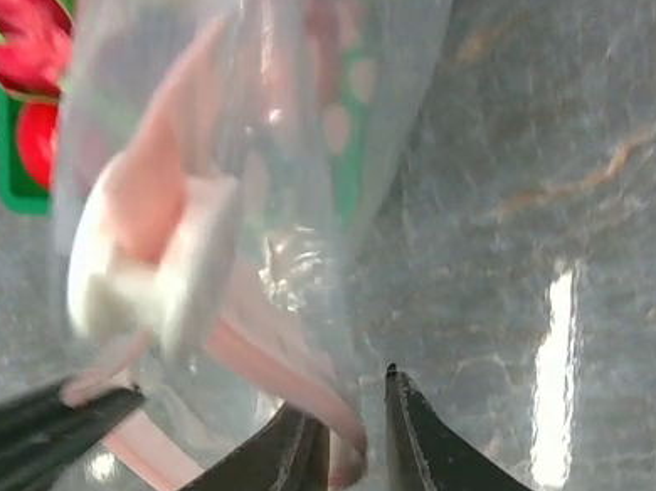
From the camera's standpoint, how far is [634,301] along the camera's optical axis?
39.3 centimetres

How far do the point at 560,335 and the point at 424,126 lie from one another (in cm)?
15.9

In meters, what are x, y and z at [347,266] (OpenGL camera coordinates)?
(0.013, -0.015, -0.442)

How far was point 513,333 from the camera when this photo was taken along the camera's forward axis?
0.417 metres

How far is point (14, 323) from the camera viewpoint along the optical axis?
0.531 metres

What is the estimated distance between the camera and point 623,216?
1.289 feet

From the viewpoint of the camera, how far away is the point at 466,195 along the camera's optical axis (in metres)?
0.420

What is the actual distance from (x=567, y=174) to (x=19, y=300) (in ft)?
1.377

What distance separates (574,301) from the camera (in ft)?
1.326

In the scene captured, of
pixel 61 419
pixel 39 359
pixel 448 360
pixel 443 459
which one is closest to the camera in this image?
pixel 443 459

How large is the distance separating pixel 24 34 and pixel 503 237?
0.294 metres

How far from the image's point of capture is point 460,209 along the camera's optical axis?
16.62 inches

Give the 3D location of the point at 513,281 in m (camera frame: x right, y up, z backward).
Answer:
(0.119, -0.023, -0.415)

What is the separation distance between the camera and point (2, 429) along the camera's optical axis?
144mm

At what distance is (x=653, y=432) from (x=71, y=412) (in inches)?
14.42

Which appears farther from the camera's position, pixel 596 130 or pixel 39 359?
pixel 39 359

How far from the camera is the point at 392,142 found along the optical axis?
1.418 ft

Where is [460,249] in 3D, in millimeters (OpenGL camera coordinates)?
(86, -3, -424)

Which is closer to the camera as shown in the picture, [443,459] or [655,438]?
[443,459]

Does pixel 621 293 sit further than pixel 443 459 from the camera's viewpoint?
Yes

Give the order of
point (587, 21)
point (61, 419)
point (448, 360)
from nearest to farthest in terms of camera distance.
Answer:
point (61, 419)
point (587, 21)
point (448, 360)

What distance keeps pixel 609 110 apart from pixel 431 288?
6.08 inches

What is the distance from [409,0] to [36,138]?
0.247 meters
